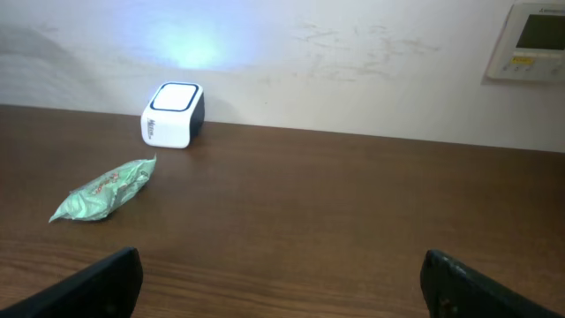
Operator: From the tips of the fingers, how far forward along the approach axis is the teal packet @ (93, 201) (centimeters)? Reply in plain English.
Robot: In the gripper's forward direction, the gap from the tips to the teal packet @ (93, 201) measures 20.1 centimeters.
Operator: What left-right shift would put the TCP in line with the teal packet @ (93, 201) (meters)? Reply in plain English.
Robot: The left-right offset of the teal packet @ (93, 201) with respect to the end effector is 0.215 meters to the left.
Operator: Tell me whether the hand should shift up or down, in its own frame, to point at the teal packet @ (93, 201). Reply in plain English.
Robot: For pointing at the teal packet @ (93, 201), the required vertical shift in the gripper's own frame is down.
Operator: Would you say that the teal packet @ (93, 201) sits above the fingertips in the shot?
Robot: Yes.
